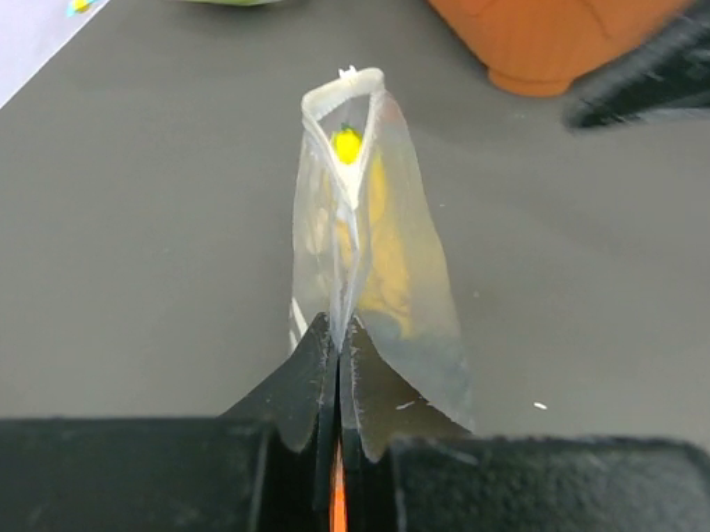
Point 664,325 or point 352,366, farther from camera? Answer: point 664,325
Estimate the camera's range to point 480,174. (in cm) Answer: 45.3
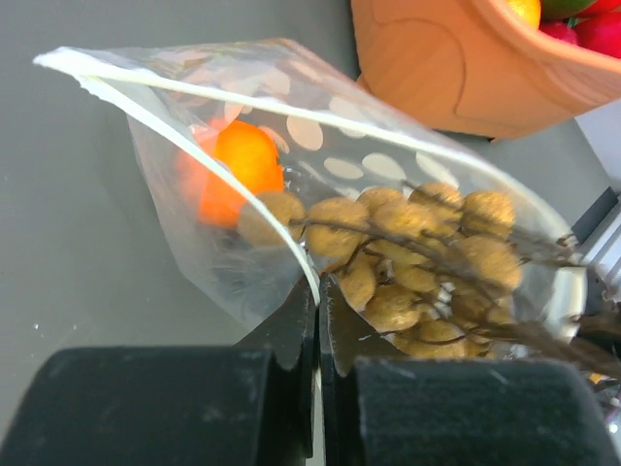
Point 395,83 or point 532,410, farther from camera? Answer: point 395,83
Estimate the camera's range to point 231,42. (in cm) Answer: 33.8
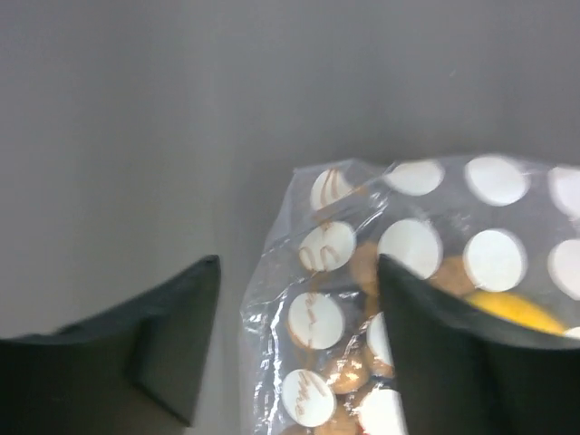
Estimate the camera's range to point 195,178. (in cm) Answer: 25.8
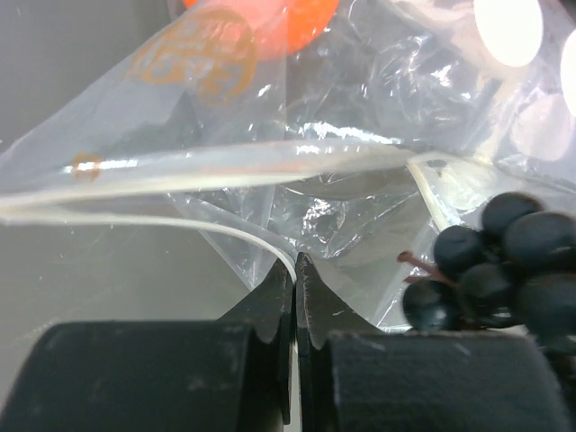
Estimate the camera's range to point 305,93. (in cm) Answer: 22.6
